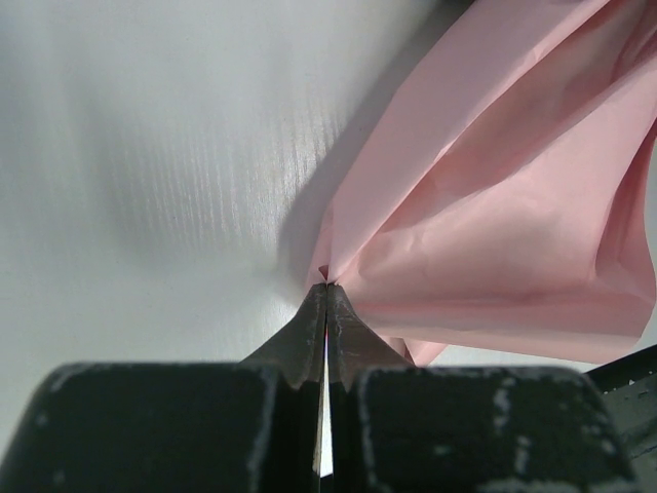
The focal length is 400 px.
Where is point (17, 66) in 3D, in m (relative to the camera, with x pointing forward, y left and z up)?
(0.114, 0.090, 0.052)

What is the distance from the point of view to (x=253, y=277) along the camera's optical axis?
5.90 inches

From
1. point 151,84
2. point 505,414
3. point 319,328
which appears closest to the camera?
point 505,414

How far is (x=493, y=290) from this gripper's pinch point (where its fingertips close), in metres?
0.07

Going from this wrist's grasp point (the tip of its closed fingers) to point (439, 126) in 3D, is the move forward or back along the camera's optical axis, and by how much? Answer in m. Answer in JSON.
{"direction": "back", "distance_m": 0.021}

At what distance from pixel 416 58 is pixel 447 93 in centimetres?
3.5

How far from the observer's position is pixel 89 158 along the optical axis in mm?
124

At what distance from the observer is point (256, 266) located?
0.15m

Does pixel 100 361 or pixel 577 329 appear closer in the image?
pixel 100 361

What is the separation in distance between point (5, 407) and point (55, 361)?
21 millimetres

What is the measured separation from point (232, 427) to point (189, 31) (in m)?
0.13

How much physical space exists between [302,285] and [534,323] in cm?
9.6

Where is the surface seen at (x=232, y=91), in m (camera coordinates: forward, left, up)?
(0.135, 0.033, 0.053)

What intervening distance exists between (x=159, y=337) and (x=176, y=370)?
0.12 meters

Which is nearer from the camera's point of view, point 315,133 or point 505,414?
point 505,414

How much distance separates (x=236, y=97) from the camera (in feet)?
0.45

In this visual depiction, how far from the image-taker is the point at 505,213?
14.8 centimetres

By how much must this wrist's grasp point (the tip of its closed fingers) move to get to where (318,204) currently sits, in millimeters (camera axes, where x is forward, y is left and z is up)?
(5, 2, 34)

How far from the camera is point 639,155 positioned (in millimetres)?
169

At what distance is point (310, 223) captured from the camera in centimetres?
15.4

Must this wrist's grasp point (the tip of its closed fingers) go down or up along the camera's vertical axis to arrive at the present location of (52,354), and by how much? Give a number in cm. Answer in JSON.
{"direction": "down", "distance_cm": 1.9}

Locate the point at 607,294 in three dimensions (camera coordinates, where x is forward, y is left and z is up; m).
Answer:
(0.173, -0.125, -0.022)

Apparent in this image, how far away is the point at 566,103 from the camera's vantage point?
0.498 ft

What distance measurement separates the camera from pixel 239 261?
14.7 cm

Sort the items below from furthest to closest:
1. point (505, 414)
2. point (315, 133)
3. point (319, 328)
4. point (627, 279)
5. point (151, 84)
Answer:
point (627, 279)
point (315, 133)
point (151, 84)
point (319, 328)
point (505, 414)

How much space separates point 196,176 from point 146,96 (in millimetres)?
29

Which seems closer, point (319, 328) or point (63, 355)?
point (319, 328)
